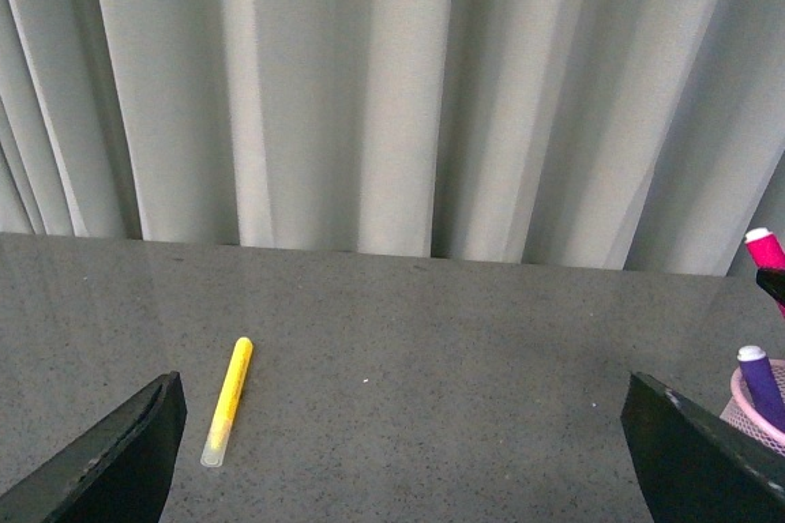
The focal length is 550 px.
Distance from the claw tips to the pink pen at (759, 251) is estimated at 32 centimeters.
Distance from the claw tips to the yellow marker at (222, 418) is estimated at 34 centimeters.
Distance from the claw tips to the purple pen at (752, 360) is estimated at 34 centimeters.
